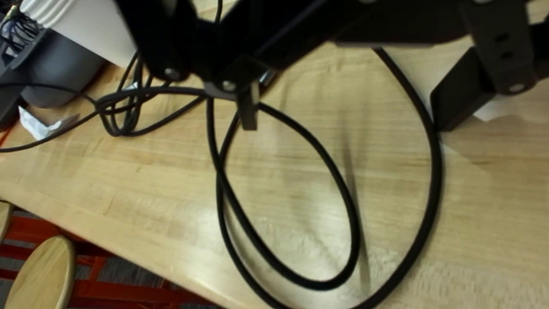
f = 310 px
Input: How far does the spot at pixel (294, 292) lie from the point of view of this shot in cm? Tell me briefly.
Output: 17 cm.
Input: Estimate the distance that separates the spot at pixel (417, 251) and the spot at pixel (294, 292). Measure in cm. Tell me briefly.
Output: Estimated: 7 cm.
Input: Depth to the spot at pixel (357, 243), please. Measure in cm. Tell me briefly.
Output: The camera is 16 cm from the spot at pixel (357, 243).
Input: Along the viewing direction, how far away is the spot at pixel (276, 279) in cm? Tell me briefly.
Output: Maybe 18 cm.
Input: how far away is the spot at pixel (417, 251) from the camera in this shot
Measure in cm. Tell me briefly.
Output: About 15 cm from the camera.
